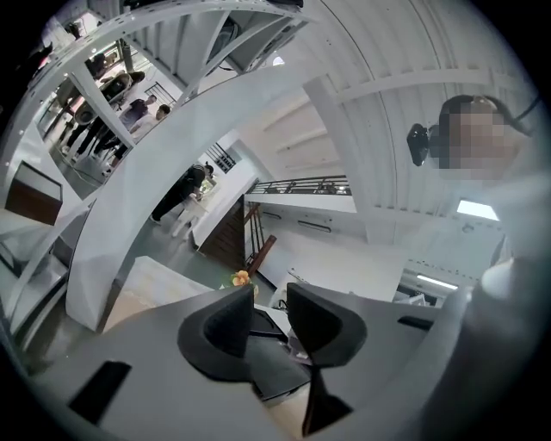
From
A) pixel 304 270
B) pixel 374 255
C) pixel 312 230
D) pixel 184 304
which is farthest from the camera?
pixel 312 230

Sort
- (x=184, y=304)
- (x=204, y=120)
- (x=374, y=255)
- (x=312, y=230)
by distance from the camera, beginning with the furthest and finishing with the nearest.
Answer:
(x=312, y=230)
(x=374, y=255)
(x=204, y=120)
(x=184, y=304)

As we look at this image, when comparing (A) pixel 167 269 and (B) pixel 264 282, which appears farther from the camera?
(B) pixel 264 282

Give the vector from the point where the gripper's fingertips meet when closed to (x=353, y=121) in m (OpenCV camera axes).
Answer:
(1.014, -1.313, 1.132)

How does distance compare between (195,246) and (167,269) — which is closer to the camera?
(167,269)

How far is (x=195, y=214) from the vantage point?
2350mm

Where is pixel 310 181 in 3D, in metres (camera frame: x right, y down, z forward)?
(1.251, -1.327, 4.081)

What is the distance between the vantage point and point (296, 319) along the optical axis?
8.4cm

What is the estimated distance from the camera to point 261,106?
66.1 centimetres

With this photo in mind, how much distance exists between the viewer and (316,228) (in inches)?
146.38

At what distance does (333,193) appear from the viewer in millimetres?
3136

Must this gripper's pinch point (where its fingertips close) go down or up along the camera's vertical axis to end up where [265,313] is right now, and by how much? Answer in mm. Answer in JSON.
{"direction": "down", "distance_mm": 251}

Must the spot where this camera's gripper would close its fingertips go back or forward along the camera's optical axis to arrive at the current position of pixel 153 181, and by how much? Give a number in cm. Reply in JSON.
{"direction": "forward", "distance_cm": 29.8}

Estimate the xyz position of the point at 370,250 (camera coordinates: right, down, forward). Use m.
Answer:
(2.423, 0.709, 2.723)

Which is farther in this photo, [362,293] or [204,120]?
[362,293]

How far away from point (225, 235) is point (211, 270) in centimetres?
139.1

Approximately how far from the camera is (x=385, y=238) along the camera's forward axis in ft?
8.058

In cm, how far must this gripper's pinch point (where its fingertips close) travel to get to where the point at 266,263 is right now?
430.6

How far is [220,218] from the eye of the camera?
2.478 meters

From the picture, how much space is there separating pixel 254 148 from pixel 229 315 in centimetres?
651.2

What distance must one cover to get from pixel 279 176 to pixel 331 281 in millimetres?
5041

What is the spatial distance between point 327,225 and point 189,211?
3.509 m

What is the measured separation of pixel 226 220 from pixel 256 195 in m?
3.001

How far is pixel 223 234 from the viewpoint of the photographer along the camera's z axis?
3328 millimetres

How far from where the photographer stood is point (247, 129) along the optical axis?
16.603 feet

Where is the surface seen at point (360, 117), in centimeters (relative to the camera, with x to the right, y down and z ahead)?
(107.5, -127.4, 115.3)

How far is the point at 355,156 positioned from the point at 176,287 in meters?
2.191
